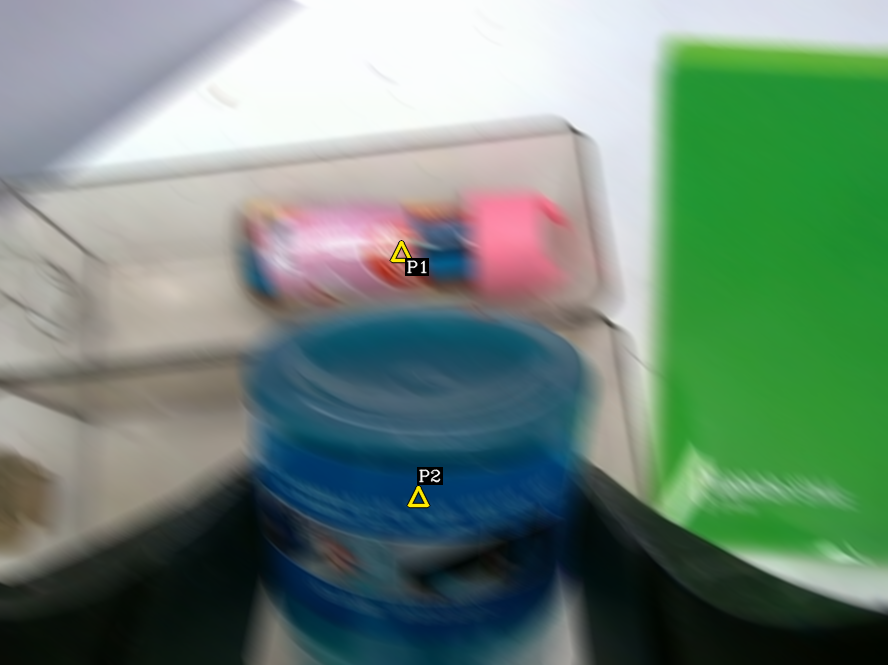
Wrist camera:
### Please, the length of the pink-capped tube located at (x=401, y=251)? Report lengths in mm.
approx. 133 mm

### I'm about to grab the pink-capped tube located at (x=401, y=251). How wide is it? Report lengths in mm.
approx. 34 mm

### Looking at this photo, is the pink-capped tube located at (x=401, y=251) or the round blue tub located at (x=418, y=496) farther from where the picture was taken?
the pink-capped tube

